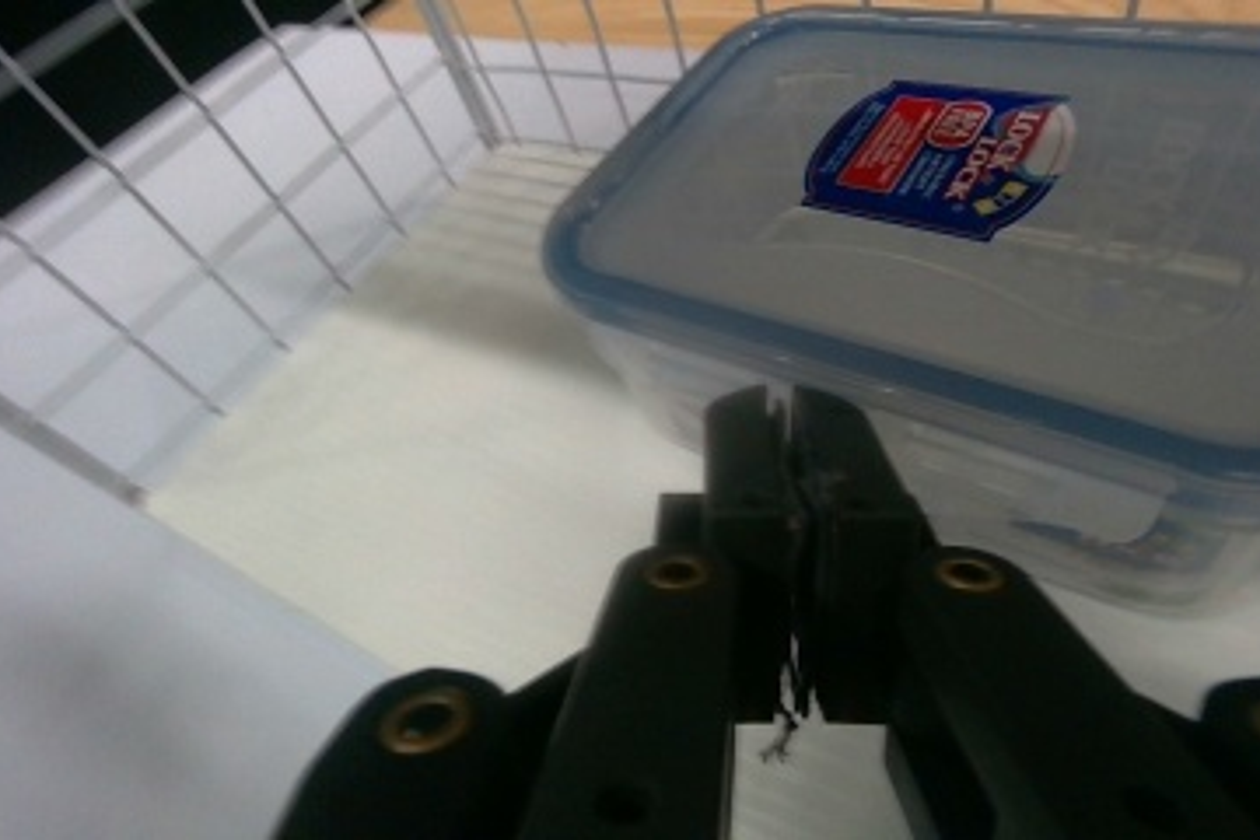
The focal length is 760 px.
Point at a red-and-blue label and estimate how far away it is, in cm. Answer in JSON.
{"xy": [943, 155], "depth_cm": 12.0}
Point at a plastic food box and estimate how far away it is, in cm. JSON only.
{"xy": [1065, 236], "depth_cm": 10.4}
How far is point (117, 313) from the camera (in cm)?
27.7
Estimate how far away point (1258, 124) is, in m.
0.11
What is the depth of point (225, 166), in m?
0.33
